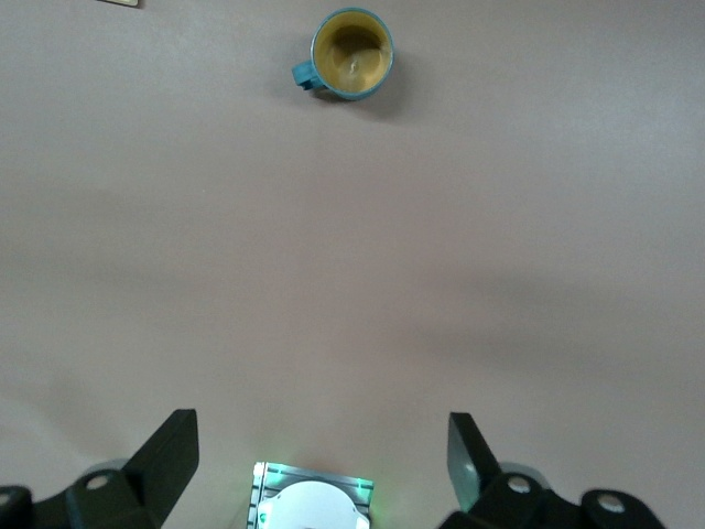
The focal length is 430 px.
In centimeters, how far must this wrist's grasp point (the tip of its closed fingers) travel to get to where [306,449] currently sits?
56.4

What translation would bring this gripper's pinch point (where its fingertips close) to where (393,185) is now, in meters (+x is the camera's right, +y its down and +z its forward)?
(0.061, -0.165, 0.393)

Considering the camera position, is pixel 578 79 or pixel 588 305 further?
pixel 588 305

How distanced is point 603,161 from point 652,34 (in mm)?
149

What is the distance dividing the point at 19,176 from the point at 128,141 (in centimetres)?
16.3

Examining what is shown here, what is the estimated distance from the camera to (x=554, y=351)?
61.5 centimetres

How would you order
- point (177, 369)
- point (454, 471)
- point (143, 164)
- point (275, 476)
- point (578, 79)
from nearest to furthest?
point (454, 471) → point (578, 79) → point (143, 164) → point (177, 369) → point (275, 476)

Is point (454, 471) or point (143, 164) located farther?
point (143, 164)

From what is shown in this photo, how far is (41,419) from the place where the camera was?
672 millimetres

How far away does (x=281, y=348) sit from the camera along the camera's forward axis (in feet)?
2.054

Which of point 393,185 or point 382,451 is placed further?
point 382,451

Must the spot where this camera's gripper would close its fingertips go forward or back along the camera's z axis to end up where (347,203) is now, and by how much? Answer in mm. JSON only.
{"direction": "forward", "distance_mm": 400}

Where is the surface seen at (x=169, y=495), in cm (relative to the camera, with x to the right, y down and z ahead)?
(-5.6, 6.9, 12.7)

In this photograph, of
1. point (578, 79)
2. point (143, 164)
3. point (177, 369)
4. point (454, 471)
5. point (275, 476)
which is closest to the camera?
point (454, 471)

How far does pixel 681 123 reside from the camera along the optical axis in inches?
20.66

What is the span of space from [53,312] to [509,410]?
0.694 metres

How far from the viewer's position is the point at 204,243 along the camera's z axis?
585 mm

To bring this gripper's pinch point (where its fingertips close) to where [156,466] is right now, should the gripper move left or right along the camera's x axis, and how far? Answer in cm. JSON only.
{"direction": "left", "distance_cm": 4.5}

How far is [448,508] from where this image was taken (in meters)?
0.698

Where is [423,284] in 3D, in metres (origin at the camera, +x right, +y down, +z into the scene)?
(0.095, 0.026, 0.592)

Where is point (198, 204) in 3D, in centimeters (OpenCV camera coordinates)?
(-21.0, -8.3, 57.0)

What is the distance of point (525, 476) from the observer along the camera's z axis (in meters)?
0.107

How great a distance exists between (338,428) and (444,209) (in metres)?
0.369

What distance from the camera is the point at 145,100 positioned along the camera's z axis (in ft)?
1.756

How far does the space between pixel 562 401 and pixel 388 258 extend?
346 mm

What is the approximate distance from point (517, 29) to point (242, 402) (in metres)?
0.631

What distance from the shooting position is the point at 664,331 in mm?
601
